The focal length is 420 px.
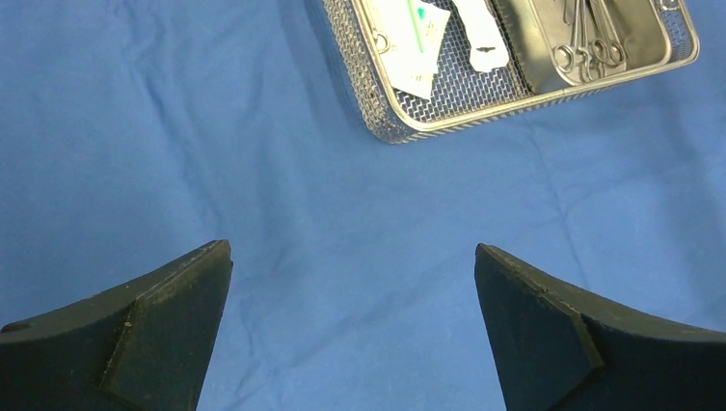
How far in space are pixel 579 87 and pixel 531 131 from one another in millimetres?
65

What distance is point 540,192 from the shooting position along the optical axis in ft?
1.295

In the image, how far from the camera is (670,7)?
0.408 m

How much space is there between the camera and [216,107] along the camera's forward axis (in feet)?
1.019

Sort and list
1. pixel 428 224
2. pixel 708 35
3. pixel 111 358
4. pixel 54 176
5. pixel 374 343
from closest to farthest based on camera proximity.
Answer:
pixel 111 358 < pixel 54 176 < pixel 374 343 < pixel 428 224 < pixel 708 35

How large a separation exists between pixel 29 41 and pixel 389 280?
306mm

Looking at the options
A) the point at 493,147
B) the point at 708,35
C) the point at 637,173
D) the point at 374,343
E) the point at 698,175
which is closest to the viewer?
the point at 374,343

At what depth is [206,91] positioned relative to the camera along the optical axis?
1.017ft

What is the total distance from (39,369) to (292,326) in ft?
0.824

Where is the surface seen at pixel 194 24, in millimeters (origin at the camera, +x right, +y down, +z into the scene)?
(-130, -139, 315)

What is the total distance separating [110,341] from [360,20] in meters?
0.262

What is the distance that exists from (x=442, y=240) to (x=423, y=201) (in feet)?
0.121

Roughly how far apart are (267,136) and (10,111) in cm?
16.7

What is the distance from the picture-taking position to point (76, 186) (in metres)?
0.272

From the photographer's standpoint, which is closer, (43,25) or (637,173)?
(43,25)

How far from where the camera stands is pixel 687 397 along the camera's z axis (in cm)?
5.6

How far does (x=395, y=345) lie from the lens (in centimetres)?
32.6

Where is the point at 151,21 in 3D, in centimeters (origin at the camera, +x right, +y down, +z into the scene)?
(-15.7, -13.7, 30.5)

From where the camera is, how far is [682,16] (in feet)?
1.330

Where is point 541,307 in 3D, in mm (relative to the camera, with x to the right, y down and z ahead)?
(42, 24, 98)

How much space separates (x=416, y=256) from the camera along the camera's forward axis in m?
0.344

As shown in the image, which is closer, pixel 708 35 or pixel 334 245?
pixel 334 245

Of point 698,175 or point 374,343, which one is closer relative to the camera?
point 374,343
